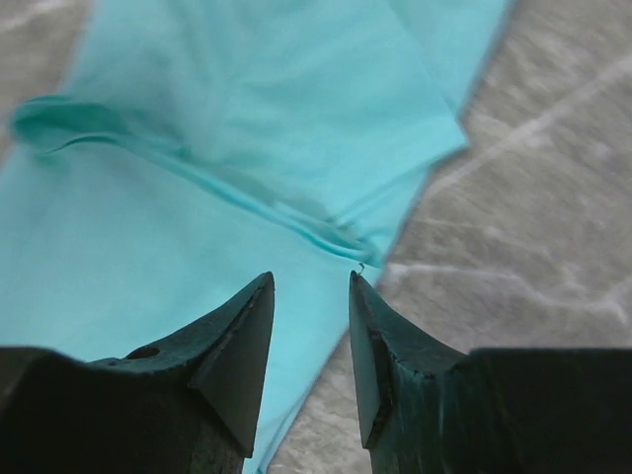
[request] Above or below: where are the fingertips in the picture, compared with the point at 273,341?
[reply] above
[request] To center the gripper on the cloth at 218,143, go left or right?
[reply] left
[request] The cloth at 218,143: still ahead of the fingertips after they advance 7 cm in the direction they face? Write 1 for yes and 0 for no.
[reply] 1
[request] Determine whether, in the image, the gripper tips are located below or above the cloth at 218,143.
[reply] below
